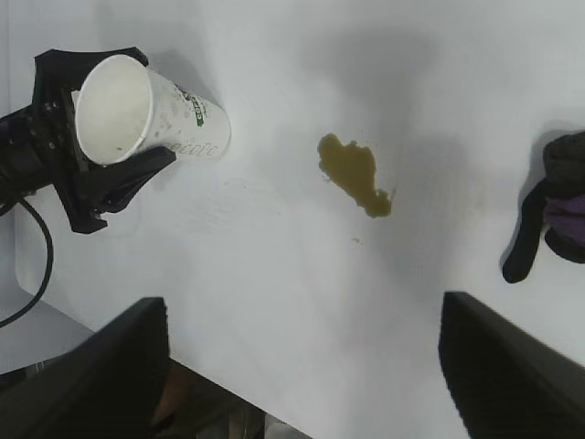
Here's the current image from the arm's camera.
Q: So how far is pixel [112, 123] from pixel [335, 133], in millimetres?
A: 169 mm
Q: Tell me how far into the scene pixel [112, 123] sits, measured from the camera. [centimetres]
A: 35.1 cm
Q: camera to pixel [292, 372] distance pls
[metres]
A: 0.406 m
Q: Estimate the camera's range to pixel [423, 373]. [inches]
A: 13.3 in
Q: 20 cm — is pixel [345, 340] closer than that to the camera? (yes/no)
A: No
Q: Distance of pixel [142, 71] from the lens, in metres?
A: 0.332 m
